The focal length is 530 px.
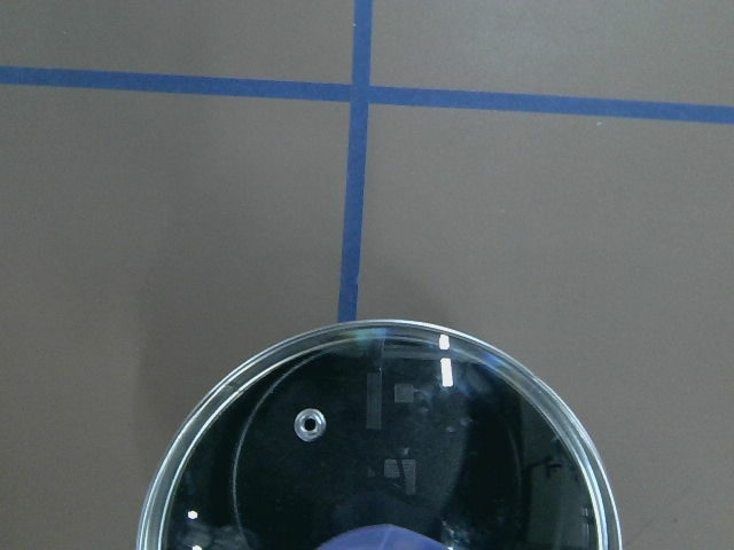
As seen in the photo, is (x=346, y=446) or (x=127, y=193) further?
(x=127, y=193)

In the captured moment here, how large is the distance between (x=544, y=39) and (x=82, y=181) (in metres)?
0.266

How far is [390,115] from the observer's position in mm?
293

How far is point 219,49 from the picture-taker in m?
0.293

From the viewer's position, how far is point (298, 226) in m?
0.290

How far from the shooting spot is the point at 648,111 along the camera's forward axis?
295mm

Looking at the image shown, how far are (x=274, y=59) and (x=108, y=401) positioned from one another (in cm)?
20.7

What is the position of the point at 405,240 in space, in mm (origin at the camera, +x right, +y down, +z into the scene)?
(21, -20, 290)

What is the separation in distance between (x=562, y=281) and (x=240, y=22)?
228mm

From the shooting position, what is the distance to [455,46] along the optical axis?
0.295m

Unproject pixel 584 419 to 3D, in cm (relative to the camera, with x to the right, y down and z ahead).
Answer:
(11.8, 7.7, 28.9)

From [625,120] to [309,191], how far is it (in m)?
0.180

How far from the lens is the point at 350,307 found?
28.8cm

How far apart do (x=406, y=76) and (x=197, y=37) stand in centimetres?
11.7

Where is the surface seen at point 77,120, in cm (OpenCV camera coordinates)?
(-15.8, -8.6, 29.0)

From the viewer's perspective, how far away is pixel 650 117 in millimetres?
295

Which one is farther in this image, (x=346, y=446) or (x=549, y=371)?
(x=549, y=371)

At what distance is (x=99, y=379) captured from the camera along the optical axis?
0.285 m

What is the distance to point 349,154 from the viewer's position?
29.2 centimetres

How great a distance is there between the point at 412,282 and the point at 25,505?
9.36 inches
